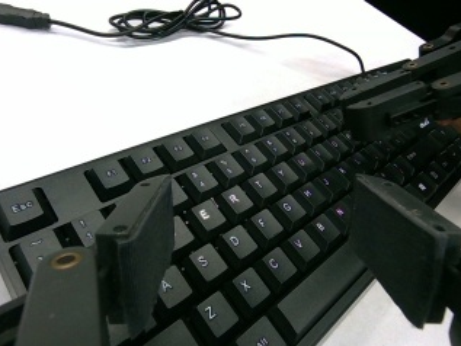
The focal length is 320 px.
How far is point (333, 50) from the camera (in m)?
0.371
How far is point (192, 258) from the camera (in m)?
0.136
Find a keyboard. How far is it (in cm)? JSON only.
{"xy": [268, 276], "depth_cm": 14.5}
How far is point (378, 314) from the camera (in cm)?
17.0
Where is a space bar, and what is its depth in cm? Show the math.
Location: (297, 311)
Edges: (304, 280), (330, 306)
Size in pixels = √((330 − 304)² + (306 − 280)²) = 37 px
True size ≈ 1.6 cm
Depth = focal length × true size / size in pixels = 320 × 1.6 / 37 = 13.8 cm
